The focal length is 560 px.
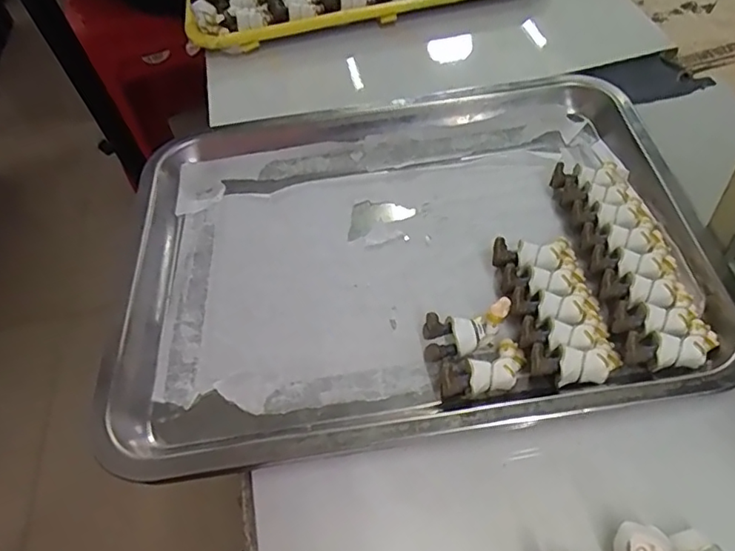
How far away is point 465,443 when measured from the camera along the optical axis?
280 mm

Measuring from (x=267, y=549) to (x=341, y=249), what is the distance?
0.577 feet

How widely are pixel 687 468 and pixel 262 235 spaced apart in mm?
283

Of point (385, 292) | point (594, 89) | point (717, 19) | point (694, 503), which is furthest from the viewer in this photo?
point (717, 19)

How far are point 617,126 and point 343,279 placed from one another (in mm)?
222

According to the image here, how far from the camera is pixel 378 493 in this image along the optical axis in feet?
0.91

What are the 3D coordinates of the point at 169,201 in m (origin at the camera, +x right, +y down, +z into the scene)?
(-0.137, -0.052, 0.399)

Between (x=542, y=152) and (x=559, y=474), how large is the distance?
0.23m

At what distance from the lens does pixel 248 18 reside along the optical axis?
53.2 cm

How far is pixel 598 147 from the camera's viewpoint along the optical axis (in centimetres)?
39.3

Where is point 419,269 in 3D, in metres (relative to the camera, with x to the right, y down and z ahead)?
(0.033, -0.004, 0.347)

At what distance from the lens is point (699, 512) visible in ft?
0.83

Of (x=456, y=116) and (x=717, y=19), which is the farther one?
(x=717, y=19)

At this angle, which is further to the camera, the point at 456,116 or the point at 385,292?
the point at 456,116

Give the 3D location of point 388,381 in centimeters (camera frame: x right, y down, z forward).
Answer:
(1.2, 5.8, 30.8)

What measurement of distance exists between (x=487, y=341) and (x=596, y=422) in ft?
0.23

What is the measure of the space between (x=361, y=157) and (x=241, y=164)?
9.0 centimetres

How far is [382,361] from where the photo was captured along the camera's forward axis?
1.034 ft

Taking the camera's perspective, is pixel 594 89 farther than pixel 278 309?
Yes

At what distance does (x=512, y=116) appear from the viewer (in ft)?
1.37

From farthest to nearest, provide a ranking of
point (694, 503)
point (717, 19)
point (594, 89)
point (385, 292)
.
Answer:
1. point (717, 19)
2. point (594, 89)
3. point (385, 292)
4. point (694, 503)

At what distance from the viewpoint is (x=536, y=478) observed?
272mm

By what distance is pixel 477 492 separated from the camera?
269mm
